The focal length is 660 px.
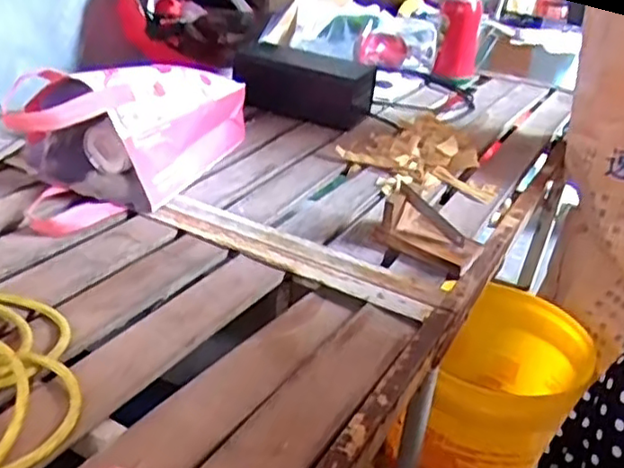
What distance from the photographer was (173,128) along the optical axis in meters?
0.818

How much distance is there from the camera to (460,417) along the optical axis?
73.6 cm

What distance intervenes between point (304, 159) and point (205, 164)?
0.457 ft

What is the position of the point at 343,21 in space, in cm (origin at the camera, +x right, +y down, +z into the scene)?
(5.9, -40.9, 127.7)

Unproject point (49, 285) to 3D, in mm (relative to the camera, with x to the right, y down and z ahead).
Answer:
(-249, 49, 629)

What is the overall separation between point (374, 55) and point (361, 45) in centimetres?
3.2

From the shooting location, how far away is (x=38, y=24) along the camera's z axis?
1099 mm

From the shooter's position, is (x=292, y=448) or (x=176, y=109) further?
(x=176, y=109)

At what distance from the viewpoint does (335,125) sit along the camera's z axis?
3.354 ft

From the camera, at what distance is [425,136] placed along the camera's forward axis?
3.080 ft

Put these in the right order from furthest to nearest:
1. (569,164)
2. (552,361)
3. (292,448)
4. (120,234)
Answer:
(569,164) > (552,361) > (120,234) > (292,448)

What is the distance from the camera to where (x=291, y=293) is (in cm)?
73.8

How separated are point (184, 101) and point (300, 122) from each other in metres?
0.249

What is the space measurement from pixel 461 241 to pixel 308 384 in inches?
11.28

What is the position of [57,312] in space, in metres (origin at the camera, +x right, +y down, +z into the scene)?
(-0.225, 0.069, 0.586)

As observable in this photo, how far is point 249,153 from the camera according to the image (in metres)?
0.941

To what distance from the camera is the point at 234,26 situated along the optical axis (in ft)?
4.057

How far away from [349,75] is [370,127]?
8.7 centimetres

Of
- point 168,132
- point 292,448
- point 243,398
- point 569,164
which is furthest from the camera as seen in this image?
point 569,164

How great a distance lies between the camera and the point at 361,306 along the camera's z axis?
2.165 ft

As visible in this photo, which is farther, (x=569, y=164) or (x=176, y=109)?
(x=569, y=164)

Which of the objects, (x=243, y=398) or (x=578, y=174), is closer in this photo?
(x=243, y=398)

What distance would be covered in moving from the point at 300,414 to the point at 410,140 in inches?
21.34
